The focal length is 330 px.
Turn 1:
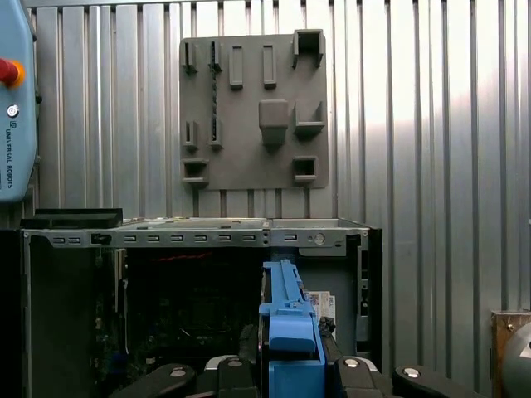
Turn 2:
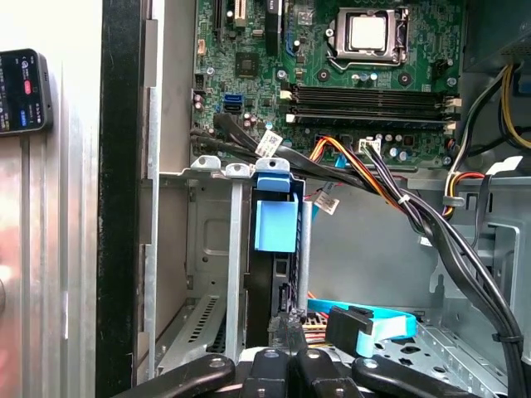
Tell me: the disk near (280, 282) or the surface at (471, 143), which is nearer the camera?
The disk near (280, 282).
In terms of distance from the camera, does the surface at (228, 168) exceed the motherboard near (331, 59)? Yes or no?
No.
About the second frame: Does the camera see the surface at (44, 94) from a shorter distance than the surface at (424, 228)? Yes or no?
No.
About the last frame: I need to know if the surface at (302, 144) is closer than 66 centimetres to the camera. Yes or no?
Yes.
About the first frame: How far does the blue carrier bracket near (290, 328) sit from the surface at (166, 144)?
40.1 centimetres.
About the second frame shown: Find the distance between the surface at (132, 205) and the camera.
15.2 centimetres.
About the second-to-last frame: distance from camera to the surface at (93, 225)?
32.5 centimetres.
